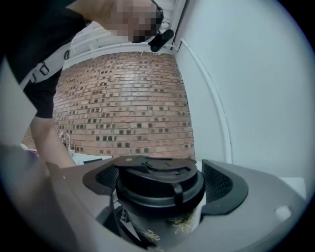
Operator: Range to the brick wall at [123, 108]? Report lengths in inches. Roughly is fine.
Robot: Roughly 28 inches
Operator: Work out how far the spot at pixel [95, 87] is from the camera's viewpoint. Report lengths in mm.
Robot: Roughly 711 millimeters
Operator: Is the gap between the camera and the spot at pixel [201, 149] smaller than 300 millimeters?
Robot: No
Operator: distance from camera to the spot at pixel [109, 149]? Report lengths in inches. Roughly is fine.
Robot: Roughly 24 inches
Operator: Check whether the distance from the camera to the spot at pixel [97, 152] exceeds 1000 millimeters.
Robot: No
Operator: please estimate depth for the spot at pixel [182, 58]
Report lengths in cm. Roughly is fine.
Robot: Roughly 85 centimeters
